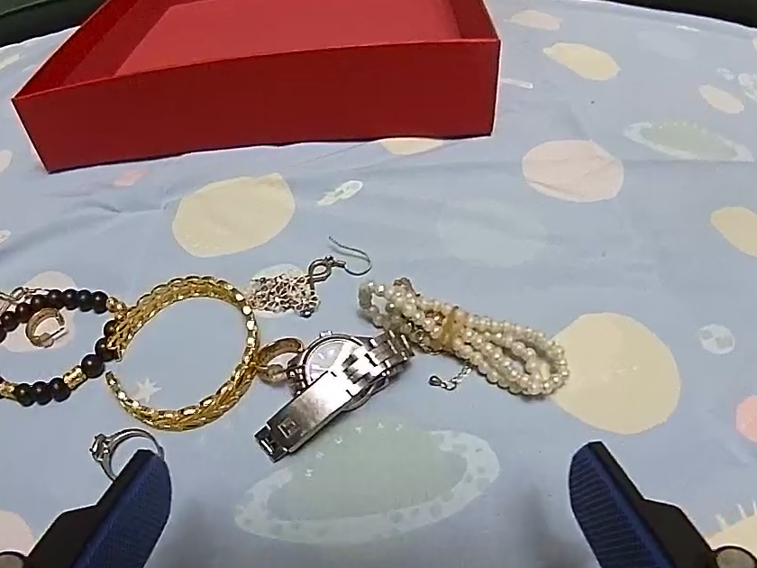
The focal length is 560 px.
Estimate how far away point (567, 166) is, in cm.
23.3
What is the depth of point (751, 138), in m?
0.243
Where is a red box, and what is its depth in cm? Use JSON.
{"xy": [331, 32], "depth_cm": 33.8}
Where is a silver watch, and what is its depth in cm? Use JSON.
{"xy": [336, 375], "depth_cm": 15.9}
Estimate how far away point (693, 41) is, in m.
0.318
